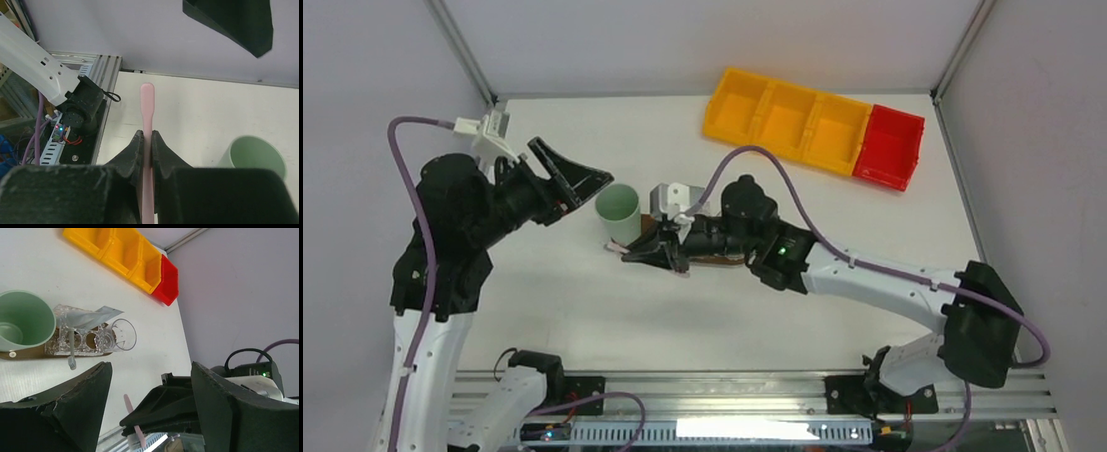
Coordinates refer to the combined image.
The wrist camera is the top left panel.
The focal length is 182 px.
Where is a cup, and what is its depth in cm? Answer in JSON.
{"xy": [254, 156], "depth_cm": 31.6}
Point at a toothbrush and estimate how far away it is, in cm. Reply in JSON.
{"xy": [147, 100], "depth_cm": 12.2}
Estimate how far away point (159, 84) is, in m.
0.58
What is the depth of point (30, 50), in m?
0.29
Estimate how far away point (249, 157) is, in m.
0.33
